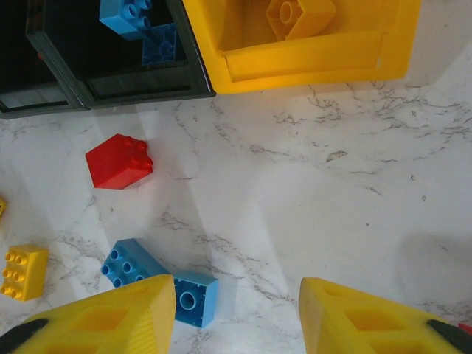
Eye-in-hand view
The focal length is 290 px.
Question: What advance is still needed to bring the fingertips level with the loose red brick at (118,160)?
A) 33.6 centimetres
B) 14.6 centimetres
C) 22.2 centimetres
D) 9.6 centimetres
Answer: B

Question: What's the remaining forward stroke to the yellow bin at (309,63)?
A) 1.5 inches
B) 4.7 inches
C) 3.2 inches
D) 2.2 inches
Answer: B

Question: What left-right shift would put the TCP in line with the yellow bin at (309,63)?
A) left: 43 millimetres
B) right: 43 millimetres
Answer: B

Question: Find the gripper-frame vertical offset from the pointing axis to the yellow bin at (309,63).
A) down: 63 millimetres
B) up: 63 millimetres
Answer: B

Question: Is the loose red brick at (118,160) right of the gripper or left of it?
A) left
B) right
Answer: A

